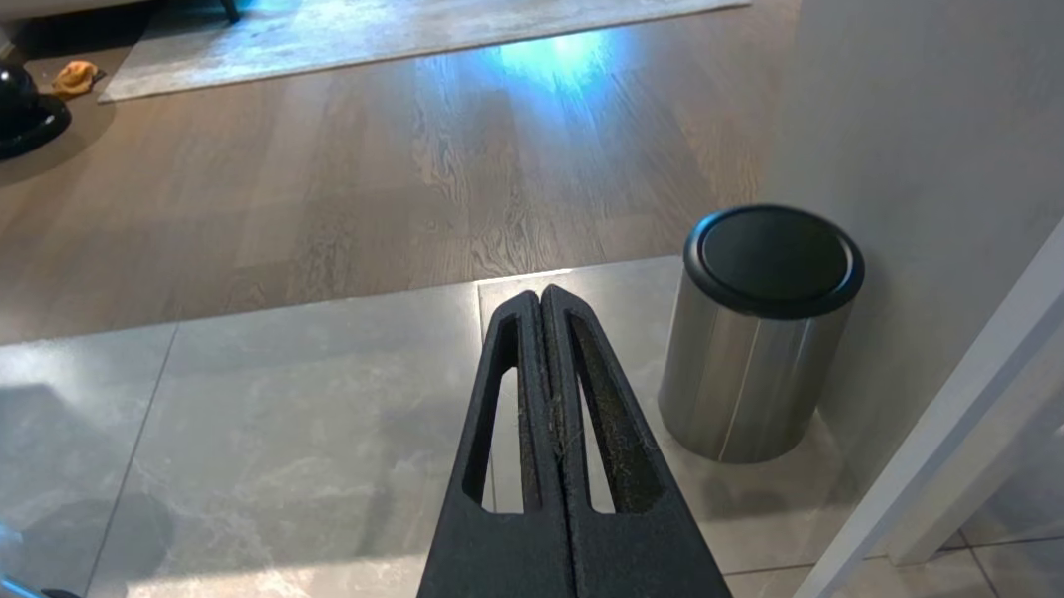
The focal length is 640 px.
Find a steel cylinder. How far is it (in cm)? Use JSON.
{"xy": [757, 335], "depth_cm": 72.0}
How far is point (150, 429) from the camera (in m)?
1.064
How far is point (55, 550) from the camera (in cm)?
93.4
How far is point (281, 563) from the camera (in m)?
0.883
